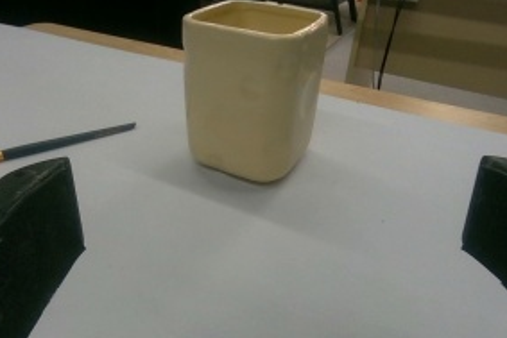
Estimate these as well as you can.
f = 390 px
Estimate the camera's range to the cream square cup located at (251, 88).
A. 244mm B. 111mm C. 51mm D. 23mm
A
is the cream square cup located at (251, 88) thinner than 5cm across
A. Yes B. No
B
